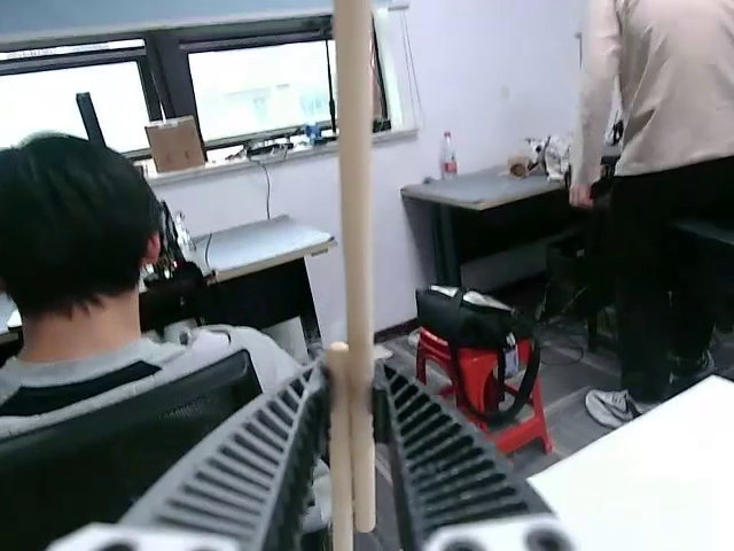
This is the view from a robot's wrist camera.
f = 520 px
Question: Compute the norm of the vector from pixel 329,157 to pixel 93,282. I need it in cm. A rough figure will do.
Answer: 183cm

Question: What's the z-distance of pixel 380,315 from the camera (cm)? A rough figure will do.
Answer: 263cm

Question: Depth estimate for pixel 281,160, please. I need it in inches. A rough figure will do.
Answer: 87in

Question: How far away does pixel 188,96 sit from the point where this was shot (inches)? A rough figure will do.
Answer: 83in

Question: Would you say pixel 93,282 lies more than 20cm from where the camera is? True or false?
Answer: true

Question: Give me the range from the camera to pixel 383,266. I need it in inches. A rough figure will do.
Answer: 101in

